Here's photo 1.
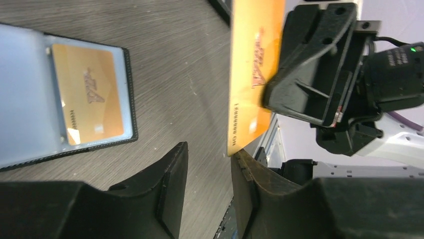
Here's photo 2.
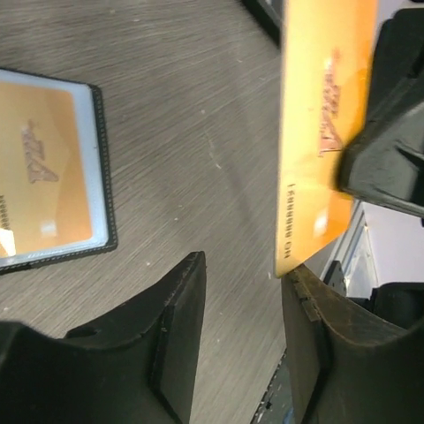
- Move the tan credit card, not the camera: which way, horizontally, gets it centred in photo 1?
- Right
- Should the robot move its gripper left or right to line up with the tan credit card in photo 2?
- Left
